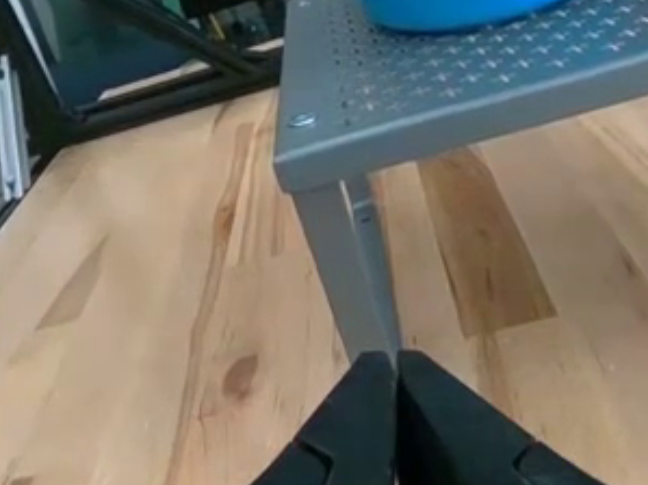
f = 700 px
nearer item, the point at (x=410, y=7) vs the point at (x=373, y=440) ... point at (x=373, y=440)
nearer item, the point at (x=501, y=395) vs the point at (x=79, y=386) ... point at (x=501, y=395)
nearer item, the point at (x=265, y=271) vs the point at (x=131, y=202) ... point at (x=265, y=271)
distance camera to the point at (x=144, y=403) (m) ... 0.352
range the point at (x=144, y=403) to the point at (x=410, y=7) (m) ... 0.229
point-to-point distance the point at (x=265, y=271)–the point at (x=131, y=202) (m) ... 0.206
straight-line distance the point at (x=501, y=395) to the point at (x=373, y=440) (m) ... 0.230
